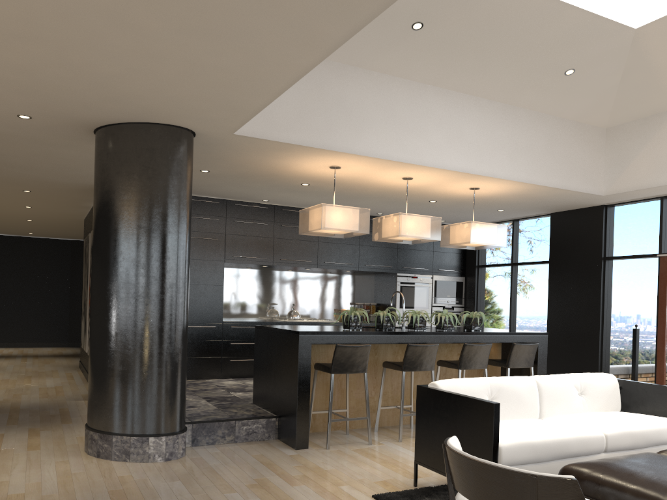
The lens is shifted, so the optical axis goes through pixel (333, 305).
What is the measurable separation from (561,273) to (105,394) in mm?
6287

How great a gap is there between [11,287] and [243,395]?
33.1 feet

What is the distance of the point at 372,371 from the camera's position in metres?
6.19

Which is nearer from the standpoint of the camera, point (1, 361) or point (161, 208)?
point (161, 208)

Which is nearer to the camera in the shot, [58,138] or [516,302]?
[58,138]

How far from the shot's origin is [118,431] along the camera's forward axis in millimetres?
4651

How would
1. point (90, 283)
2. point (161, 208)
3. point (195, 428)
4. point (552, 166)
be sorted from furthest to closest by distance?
point (90, 283) → point (552, 166) → point (195, 428) → point (161, 208)

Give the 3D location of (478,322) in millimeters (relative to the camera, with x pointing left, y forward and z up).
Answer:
(-1601, 6353, -194)

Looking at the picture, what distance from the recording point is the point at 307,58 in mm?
3316

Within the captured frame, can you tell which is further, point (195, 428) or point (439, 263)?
point (439, 263)

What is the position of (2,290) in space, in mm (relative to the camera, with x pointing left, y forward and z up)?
(8023, 13928, 364)

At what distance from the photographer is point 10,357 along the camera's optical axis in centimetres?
1197

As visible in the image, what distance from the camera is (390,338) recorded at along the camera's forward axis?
560 centimetres

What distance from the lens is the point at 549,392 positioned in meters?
4.54

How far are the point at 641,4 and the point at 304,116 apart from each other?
3209mm

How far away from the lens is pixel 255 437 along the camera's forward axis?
17.9ft

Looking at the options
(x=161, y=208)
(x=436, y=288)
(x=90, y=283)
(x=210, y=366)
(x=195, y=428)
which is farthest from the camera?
(x=436, y=288)

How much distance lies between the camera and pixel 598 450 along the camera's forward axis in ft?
12.9

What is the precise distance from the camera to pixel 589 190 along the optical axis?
271 inches

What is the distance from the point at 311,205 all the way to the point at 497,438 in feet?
18.0

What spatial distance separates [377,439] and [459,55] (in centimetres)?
375

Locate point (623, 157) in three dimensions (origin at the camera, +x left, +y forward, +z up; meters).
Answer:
(-3.42, 6.78, 1.75)

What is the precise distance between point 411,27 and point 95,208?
10.2ft
